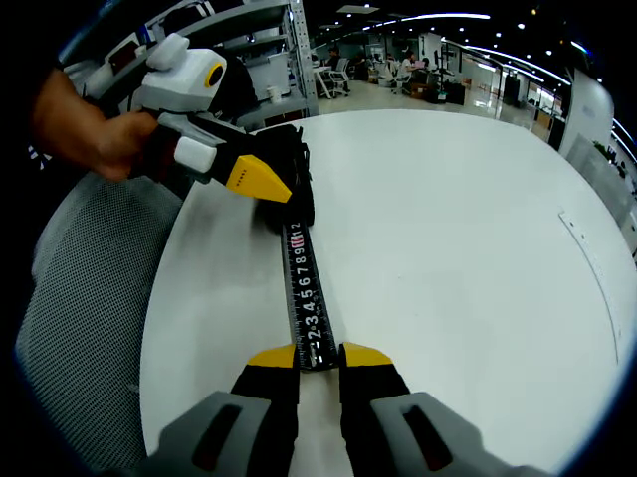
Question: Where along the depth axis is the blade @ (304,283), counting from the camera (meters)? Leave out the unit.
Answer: 0.140

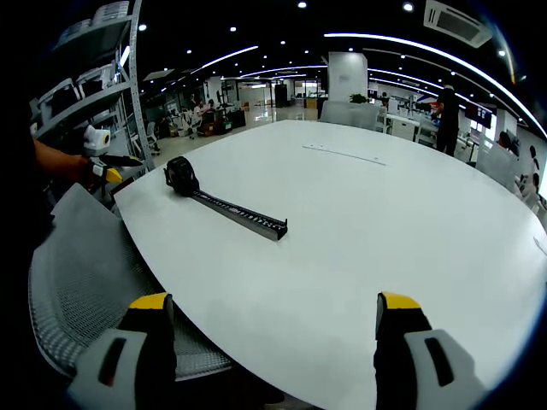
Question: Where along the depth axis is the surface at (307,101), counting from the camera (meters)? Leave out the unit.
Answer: 5.251

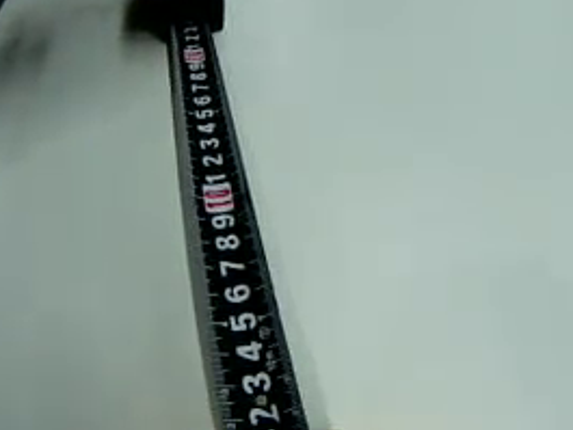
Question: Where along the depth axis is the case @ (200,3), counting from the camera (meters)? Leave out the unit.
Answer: 0.244

